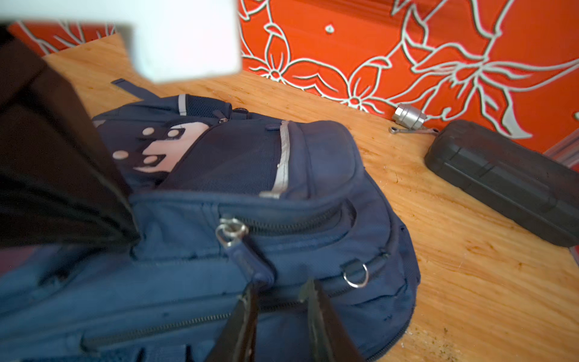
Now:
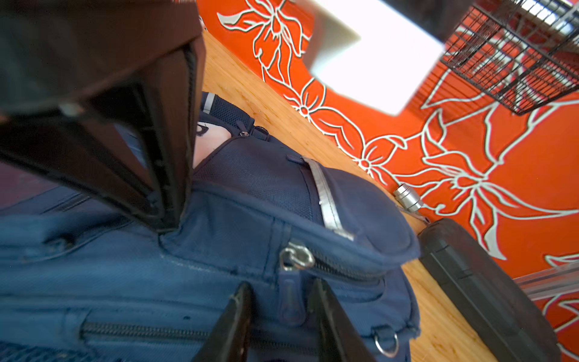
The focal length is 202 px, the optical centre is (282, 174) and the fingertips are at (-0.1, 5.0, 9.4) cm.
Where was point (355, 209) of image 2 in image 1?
[315, 159]
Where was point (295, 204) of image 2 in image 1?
[256, 175]
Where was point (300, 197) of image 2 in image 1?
[263, 166]
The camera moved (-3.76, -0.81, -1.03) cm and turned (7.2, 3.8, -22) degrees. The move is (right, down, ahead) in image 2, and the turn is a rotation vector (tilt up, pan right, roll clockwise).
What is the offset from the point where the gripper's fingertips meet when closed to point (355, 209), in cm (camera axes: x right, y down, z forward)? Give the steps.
In image 1: (315, 159)
Lens distortion: small
Without the rotation = (315, 159) rotated by (-7.2, -3.8, 22) degrees = (300, 195)
Parallax in x = 300 - 355 = -55 px
Pixels from centre = 300 - 282 = 18 px
Depth = (focal length * move right - pixels from centre * move ahead) / parallax = (202 * (-3.76) - 18 * (-1.03)) / (-55) = (-759.52 - (-18.54)) / (-55) = -740.98 / (-55) = 13.5 cm
Right of the camera: about 4.8 cm
Down from the camera: about 2.2 cm
From the fingertips = (right, down, depth) - fingertips = (4.8, 2.2, 13.5) - (-0.1, 5.0, 9.4) = (4.9, -2.8, 4.1) cm
Between the fingers? no
